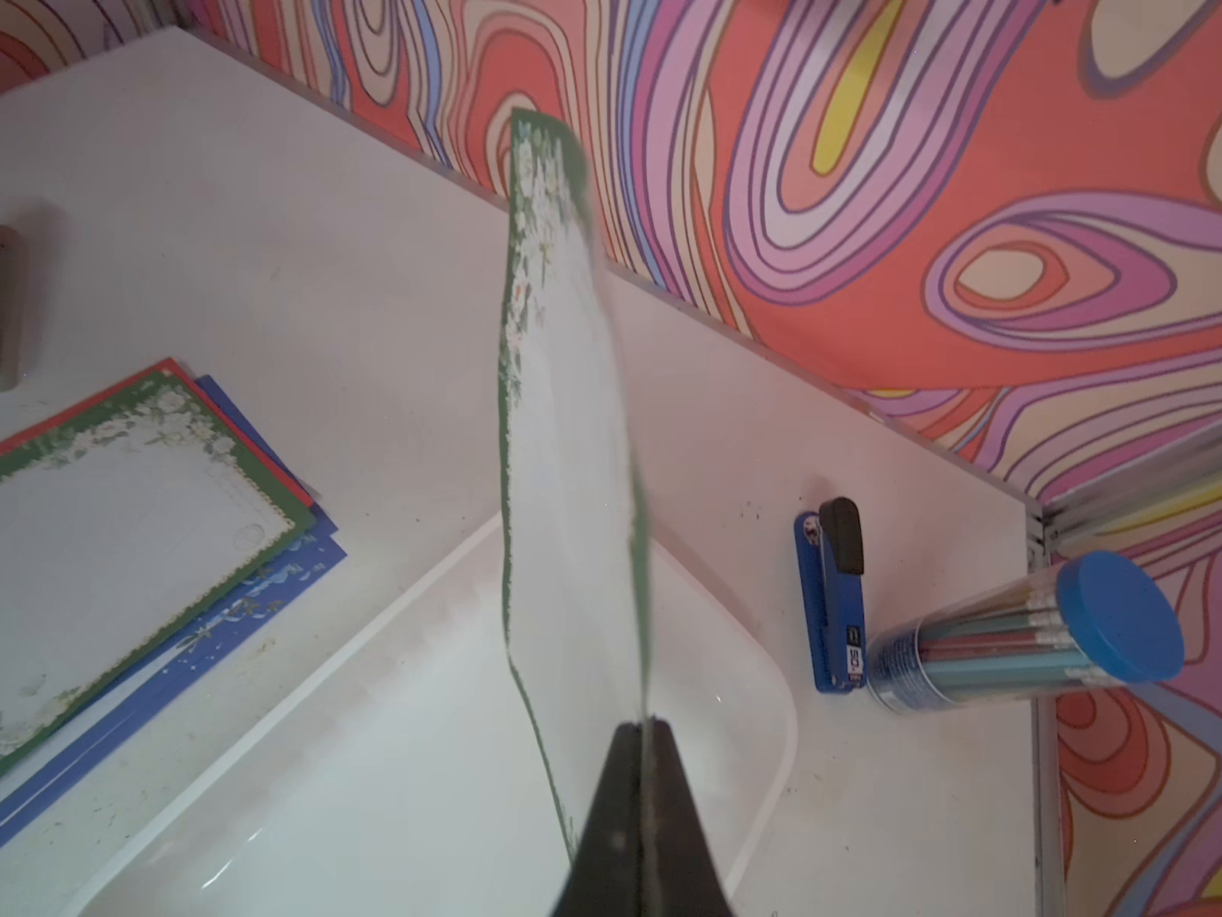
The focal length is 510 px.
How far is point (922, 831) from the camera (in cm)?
40.8
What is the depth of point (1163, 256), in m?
0.433
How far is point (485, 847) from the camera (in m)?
0.325
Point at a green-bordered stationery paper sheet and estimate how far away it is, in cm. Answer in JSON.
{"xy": [130, 507], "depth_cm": 35.8}
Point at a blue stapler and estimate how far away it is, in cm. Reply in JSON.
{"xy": [827, 533], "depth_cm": 46.4}
